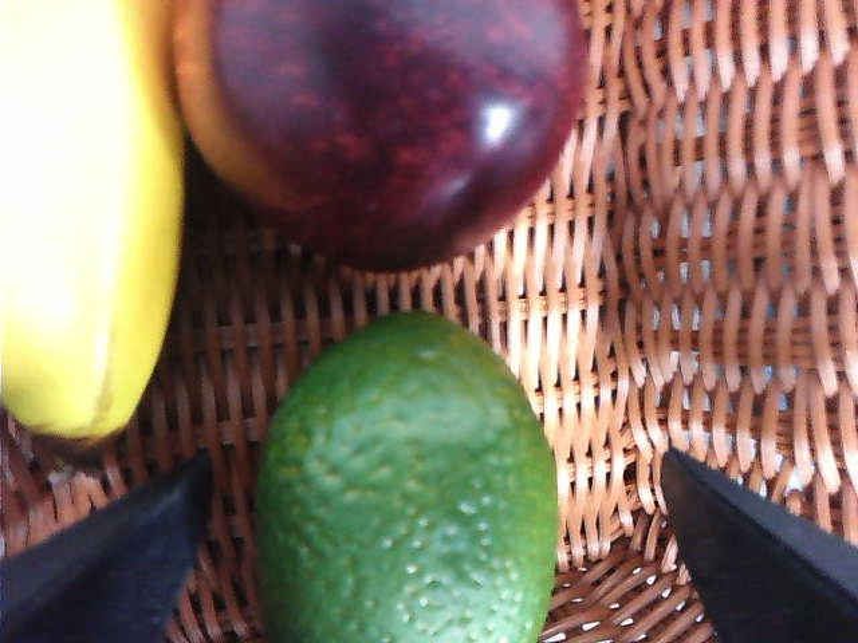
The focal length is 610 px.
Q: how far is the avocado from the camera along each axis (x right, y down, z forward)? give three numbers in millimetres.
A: (-5, 27, 98)
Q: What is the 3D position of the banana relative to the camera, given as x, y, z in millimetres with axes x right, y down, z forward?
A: (-55, -19, 94)
